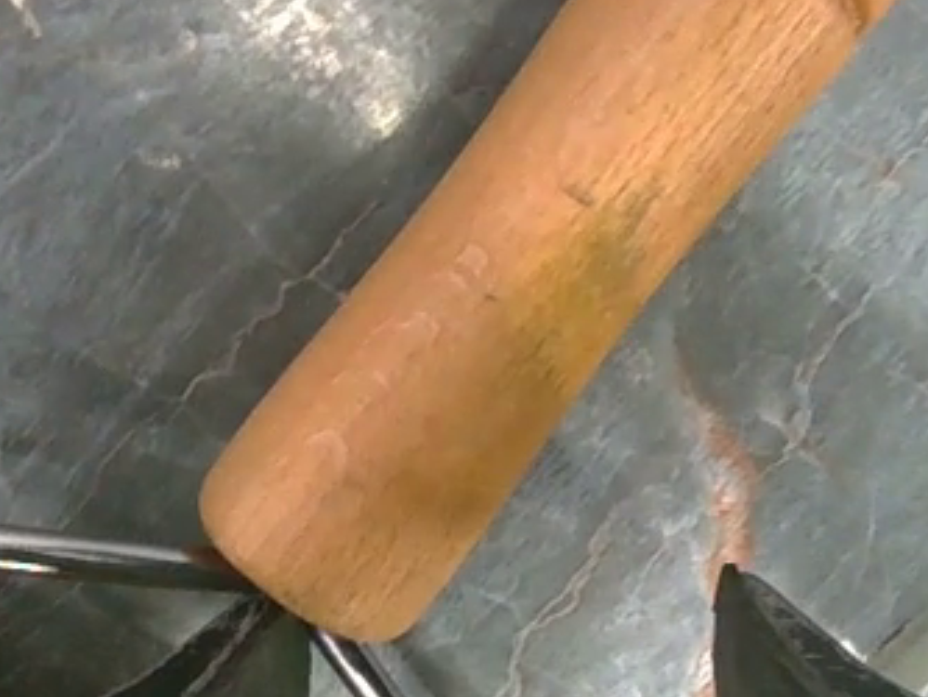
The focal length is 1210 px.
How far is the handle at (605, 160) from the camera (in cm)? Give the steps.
Physical size: about 2.5 cm
Opposite edges: (508, 87), (702, 233)
Apparent size = sqrt((702 - 508)^2 + (233 - 87)^2) = 243 px
Depth = focal length * physical size / apparent size = 1210 * 2.5 / 243 = 12.4 cm
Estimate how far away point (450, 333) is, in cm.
12.2
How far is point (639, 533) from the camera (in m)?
0.17
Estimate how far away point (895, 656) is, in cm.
19.5
